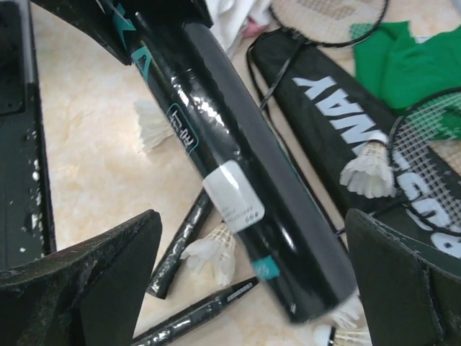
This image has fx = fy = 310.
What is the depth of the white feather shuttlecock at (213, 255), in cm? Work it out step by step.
Real size ≈ 5.9 cm
Opposite edges: (202, 239), (230, 281)
Size in pixels = √((230 - 202)² + (281 - 239)²) = 50 px
Depth = focal length × real size / size in pixels = 310 × 5.9 / 50 = 36.6 cm
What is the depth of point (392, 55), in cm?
46.9
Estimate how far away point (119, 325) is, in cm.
10.5
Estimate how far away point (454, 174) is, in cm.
42.2
